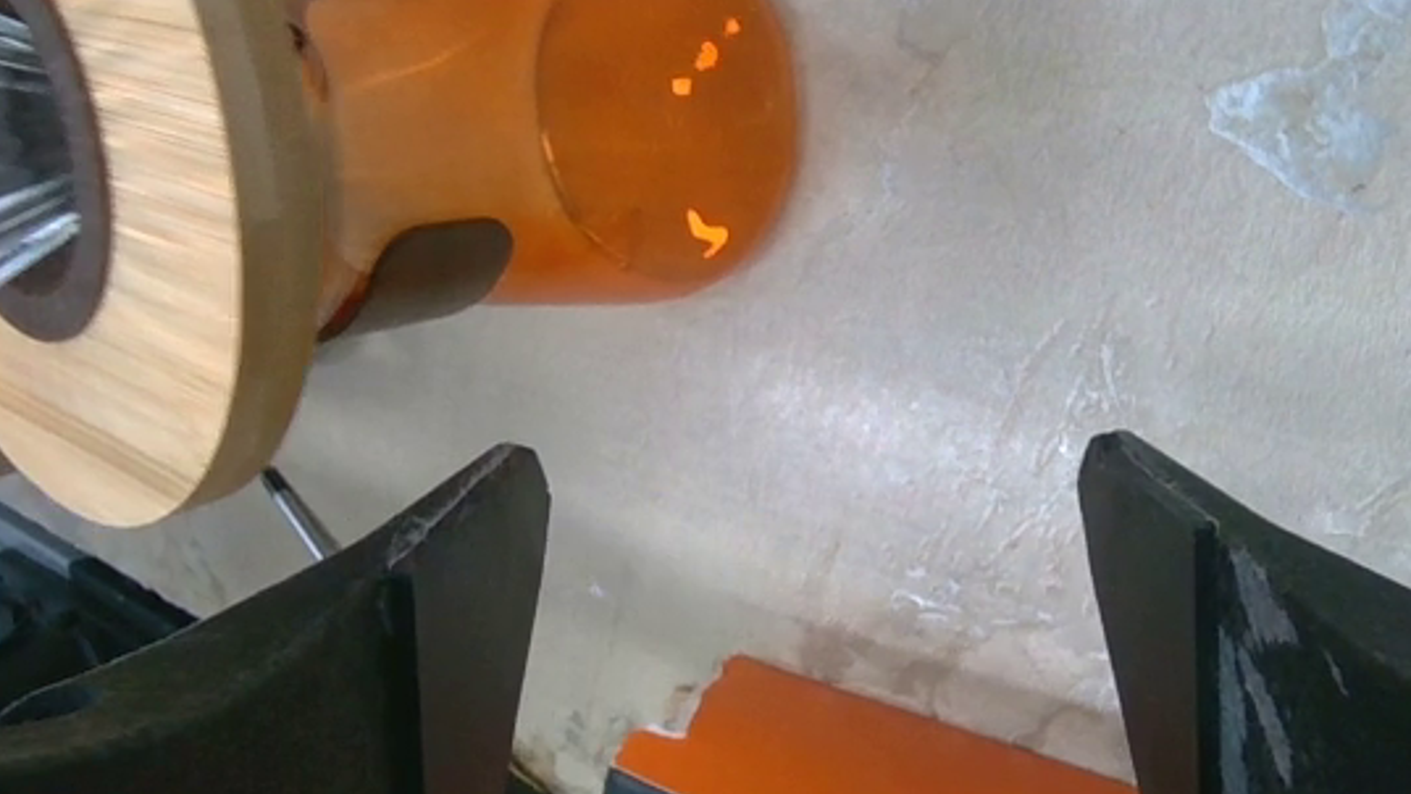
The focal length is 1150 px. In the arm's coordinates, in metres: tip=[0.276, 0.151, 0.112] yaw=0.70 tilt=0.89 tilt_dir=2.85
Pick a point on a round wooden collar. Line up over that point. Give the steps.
Round wooden collar: at (132, 387)
Where the gripper would land: (1088, 485)
Gap right in the image: about -0.086 m
Gap up in the image: about 0.027 m
Image right, in the arm's axes = (cos(yaw), sin(yaw)) = (cos(0.70), sin(0.70)) = (0.765, 0.644)
Image up, in the arm's axes = (-sin(yaw), cos(yaw)) = (-0.644, 0.765)
Move = gap right * image right + gap up * image up = -0.086 * (0.765, 0.644) + 0.027 * (-0.644, 0.765) = (-0.083, -0.035) m
Goal = tip + move = (0.276, 0.151) + (-0.083, -0.035) = (0.193, 0.116) m
Distance to move = sqrt((-0.083)^2 + (-0.035)^2) = 0.090 m
Already lined up (within 0.02 m)? 0.090 >= 0.02, so no
